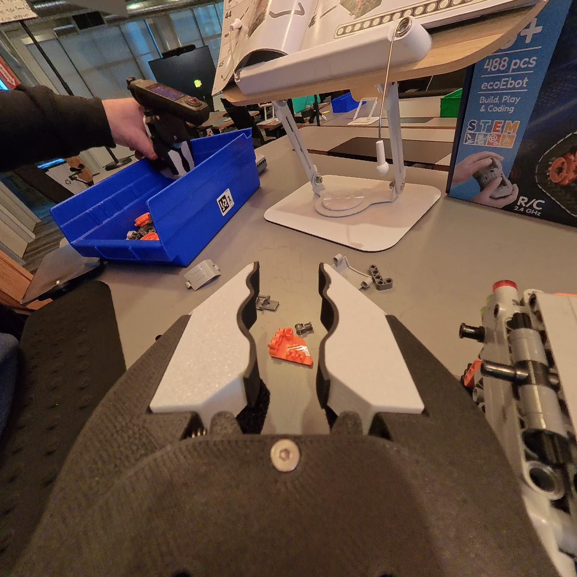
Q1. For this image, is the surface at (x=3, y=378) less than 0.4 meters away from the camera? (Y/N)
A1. Y

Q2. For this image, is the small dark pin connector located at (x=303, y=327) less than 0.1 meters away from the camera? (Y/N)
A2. N

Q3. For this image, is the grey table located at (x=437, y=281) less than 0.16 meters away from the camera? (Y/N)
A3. N

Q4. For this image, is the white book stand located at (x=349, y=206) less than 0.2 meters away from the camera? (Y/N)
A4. N

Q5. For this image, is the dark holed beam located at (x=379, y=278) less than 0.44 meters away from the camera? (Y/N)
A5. Y

